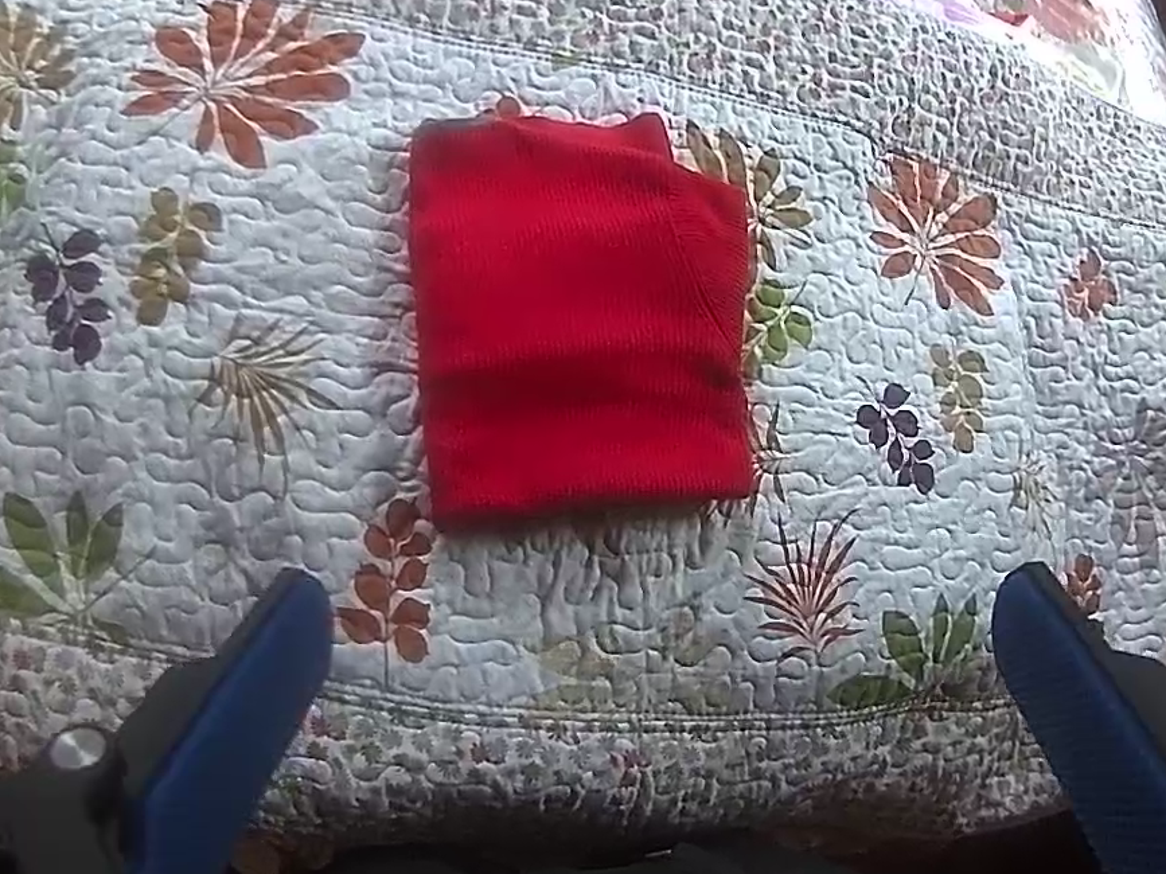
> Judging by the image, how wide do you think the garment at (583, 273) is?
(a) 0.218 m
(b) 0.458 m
a
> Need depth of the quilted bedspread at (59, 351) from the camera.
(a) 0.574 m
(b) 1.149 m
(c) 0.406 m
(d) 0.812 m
c
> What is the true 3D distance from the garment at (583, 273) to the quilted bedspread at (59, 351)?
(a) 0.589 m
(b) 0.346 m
b
